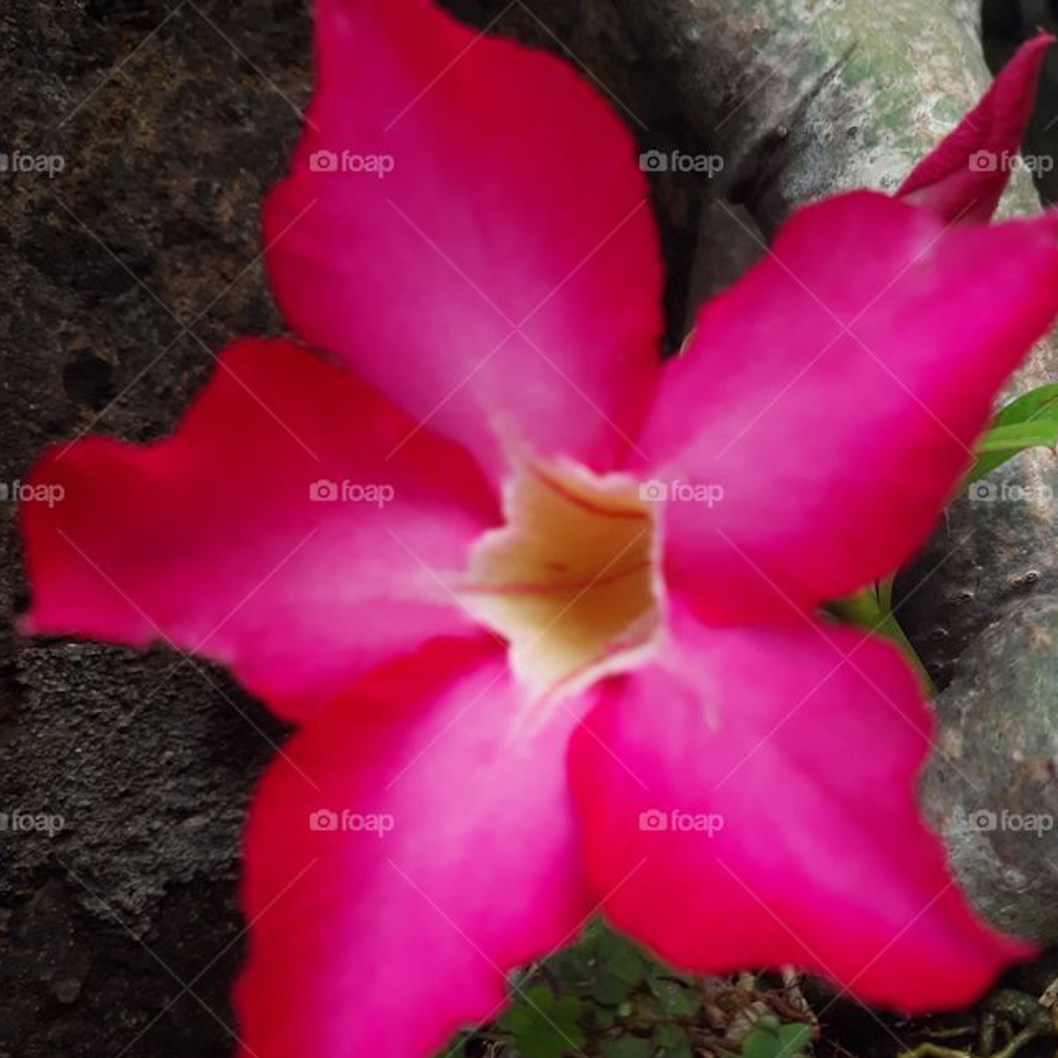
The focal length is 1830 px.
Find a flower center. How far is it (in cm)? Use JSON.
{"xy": [569, 577], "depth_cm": 11.6}
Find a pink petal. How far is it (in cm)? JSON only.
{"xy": [397, 887], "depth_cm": 10.4}
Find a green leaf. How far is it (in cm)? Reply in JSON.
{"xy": [1025, 426], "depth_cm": 13.6}
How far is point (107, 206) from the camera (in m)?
0.161
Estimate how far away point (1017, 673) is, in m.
0.149
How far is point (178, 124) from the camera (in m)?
0.166
